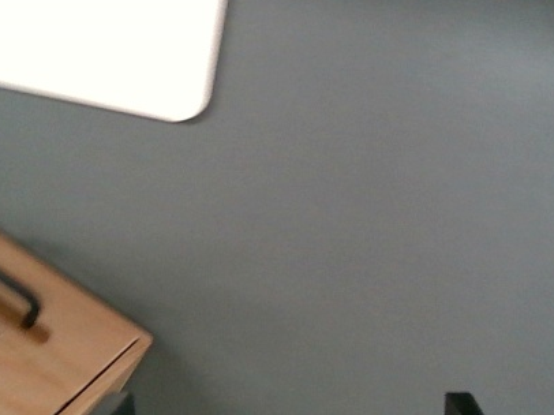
please estimate depth for point [500, 325]
Options: 614 millimetres | 135 millimetres | 1313 millimetres | 288 millimetres
Answer: 614 millimetres
Estimate the distance from the camera to point [523, 149].
Options: 268 millimetres | 394 millimetres | 579 millimetres
Answer: 579 millimetres
Work out how far point [546, 397] is from the camera's viewpoint.
Options: 622 millimetres | 1093 millimetres
Answer: 622 millimetres
Depth-wise, which is further back, point [66, 288] or point [520, 58]?
Options: point [520, 58] | point [66, 288]
Answer: point [66, 288]
Are the camera and point [247, 26] more than 1000 millimetres apart?
Options: Yes | No
Answer: No
